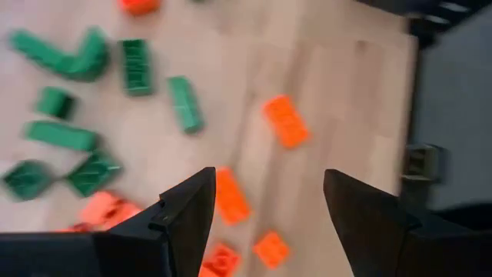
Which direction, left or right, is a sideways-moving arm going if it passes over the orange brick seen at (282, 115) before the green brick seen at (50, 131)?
left
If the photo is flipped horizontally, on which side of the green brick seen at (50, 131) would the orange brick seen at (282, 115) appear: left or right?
left
